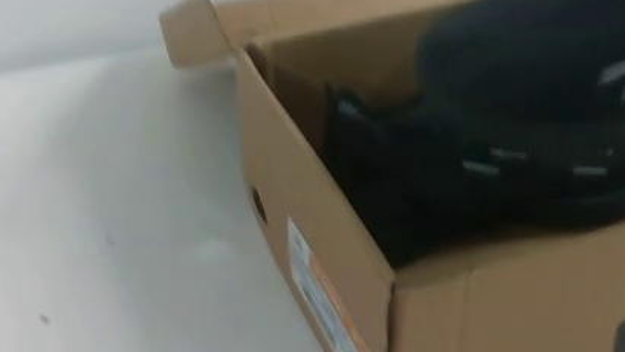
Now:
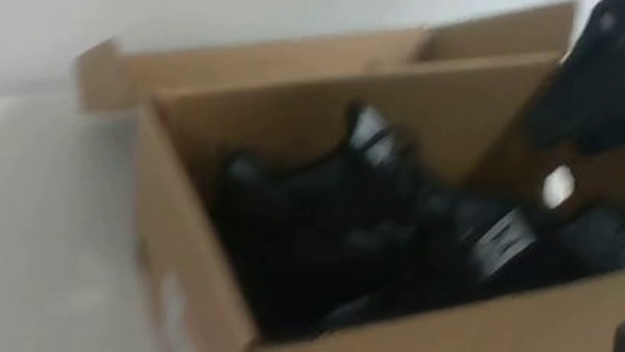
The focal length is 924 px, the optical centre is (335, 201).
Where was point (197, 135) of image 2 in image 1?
[299, 79]
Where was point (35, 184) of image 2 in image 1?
[140, 144]
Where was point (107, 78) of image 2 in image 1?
[202, 31]
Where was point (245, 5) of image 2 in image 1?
out of view
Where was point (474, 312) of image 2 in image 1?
[613, 231]
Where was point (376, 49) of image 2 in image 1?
out of view
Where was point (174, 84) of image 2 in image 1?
[260, 31]
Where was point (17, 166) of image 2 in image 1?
[120, 128]
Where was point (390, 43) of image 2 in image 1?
out of view
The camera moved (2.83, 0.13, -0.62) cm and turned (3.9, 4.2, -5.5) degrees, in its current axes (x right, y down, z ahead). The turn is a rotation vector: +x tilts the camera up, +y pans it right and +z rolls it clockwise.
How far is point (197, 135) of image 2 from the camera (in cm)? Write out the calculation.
In image 1: (299, 79)
Lens distortion: small
Corrected for the turn = (299, 79) rotated by (-3.9, -4.2, 5.5) degrees = (240, 136)
Disparity in x = 240 − 197 = 43 px
Pixels from centre = 240 − 335 = -95 px
Depth = (focal length × move right − pixels from centre × move ahead) / disparity = (924 × 2.83 − (-95) × (-0.62)) / 43 = (2614.92 − 58.9) / 43 = 2556.02 / 43 = 59.4 cm
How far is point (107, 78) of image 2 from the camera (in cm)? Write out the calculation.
In image 1: (202, 31)
Lens distortion: small
Corrected for the turn = (202, 31) rotated by (-3.9, -4.2, 5.5) degrees = (148, 78)
Disparity in x = 148 − 107 = 41 px
Pixels from centre = 148 − 335 = -187 px
Depth = (focal length × move right − pixels from centre × move ahead) / disparity = (924 × 2.83 − (-187) × (-0.62)) / 41 = (2614.92 − 115.94) / 41 = 2498.98 / 41 = 61.0 cm
